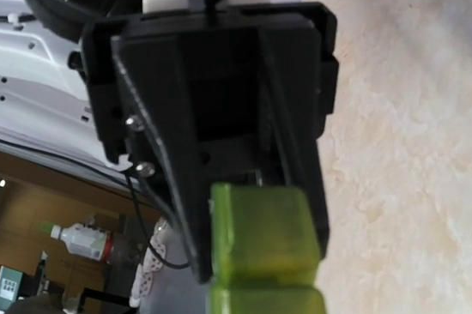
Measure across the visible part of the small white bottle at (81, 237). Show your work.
Actual size: about 6.8 cm
Edge pixels: (77, 254), (85, 225)
Size in the image = sqrt((85 - 77)^2 + (254 - 225)^2) = 30 px
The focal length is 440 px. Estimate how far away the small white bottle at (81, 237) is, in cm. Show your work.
Distance from the camera = focal length * actual size / size in the image = 440 * 6.8 / 30 = 99.7 cm
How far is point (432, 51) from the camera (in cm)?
29.3
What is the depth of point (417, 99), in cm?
29.4
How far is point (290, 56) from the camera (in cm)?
14.2
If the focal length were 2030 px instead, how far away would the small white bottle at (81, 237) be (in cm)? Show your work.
Distance from the camera = focal length * actual size / size in the image = 2030 * 6.8 / 30 = 460.1 cm
